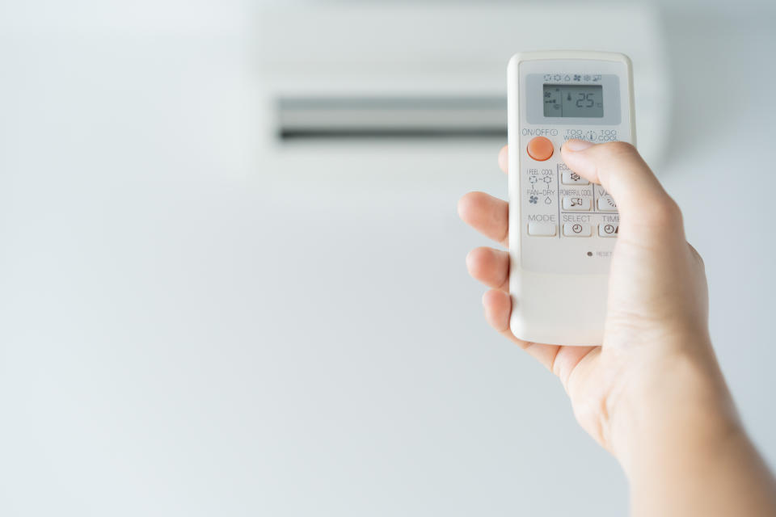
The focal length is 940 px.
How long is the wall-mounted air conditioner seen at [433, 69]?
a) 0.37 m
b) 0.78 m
b) 0.78 m

